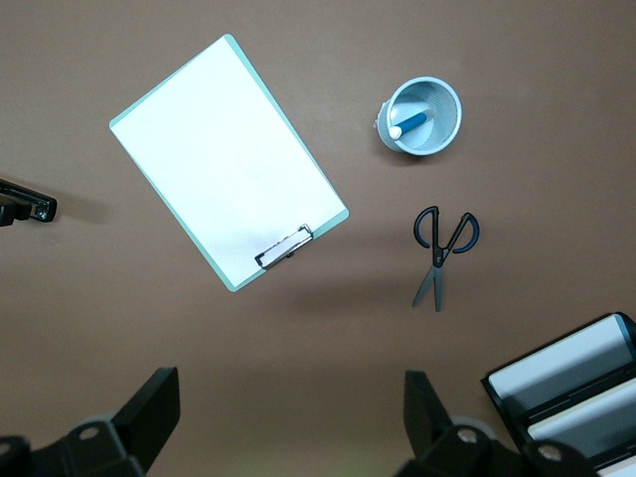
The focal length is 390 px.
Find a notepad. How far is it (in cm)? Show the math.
Position in the image: (211, 138)
Endpoints: (171, 210), (290, 123)
Size in the image = √((290 − 171)² + (210 − 123)²) = 147 px
True size ≈ 22.0 cm
Distance from the camera = focal length × true size ÷ size in the image = 390 × 22.0 ÷ 147 = 58.4 cm
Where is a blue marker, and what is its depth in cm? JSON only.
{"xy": [418, 119], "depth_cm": 49.5}
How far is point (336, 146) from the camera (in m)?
0.56
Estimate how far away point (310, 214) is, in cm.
57.5
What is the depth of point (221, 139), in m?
0.56
